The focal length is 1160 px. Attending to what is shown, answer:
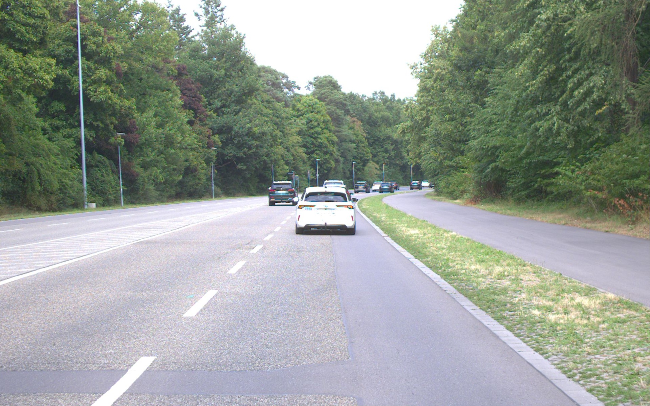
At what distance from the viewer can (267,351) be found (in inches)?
416

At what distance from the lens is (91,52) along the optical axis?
79.7 meters

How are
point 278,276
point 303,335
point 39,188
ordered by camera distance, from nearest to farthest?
point 303,335, point 278,276, point 39,188

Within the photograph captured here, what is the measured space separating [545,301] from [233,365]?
6.12 m

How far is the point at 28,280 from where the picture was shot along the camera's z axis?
17.8 m

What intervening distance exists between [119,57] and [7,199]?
19567 millimetres

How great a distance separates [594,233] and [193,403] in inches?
963

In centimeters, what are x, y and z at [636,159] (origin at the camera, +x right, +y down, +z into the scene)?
(826, -103, 3050)

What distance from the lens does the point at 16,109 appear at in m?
64.1

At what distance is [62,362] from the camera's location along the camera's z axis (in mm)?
9802

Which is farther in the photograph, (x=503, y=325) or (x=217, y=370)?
(x=503, y=325)

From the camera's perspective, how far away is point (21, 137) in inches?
2600

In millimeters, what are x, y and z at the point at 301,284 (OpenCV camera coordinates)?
(-312, 1261, 17188)

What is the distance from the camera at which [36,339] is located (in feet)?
37.1

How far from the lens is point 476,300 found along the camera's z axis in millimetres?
15290

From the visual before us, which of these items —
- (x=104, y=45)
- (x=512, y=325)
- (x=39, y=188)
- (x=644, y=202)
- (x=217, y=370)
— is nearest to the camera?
(x=217, y=370)

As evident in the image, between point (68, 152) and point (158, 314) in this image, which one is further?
point (68, 152)

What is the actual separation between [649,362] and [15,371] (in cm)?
529

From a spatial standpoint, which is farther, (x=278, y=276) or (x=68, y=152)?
(x=68, y=152)

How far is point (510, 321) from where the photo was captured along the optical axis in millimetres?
12959

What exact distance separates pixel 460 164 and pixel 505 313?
6379 cm

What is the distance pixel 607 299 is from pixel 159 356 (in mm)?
6763

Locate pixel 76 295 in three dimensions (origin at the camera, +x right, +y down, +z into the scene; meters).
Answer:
(-3.30, 1.28, 15.55)
